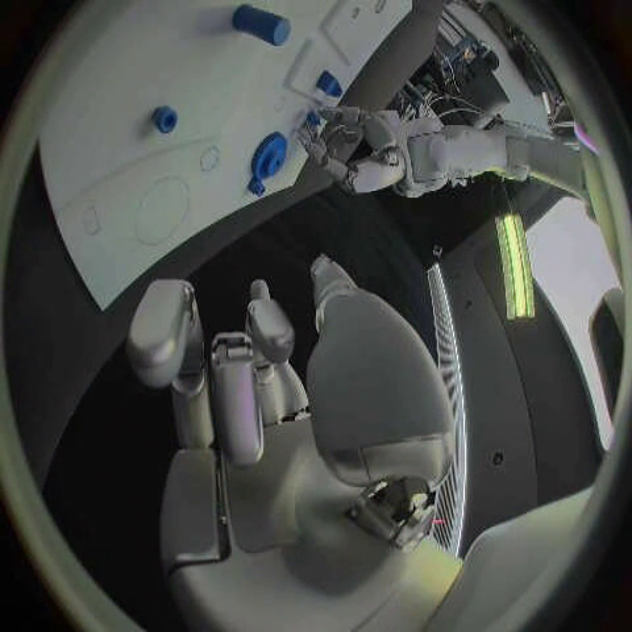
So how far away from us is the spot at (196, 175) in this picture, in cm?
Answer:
Around 13.4 centimeters.
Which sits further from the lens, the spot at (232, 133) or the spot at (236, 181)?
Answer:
The spot at (236, 181).
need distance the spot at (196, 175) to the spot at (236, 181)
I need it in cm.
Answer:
Around 6.9 centimeters.
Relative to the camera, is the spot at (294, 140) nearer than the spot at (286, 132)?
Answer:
No.
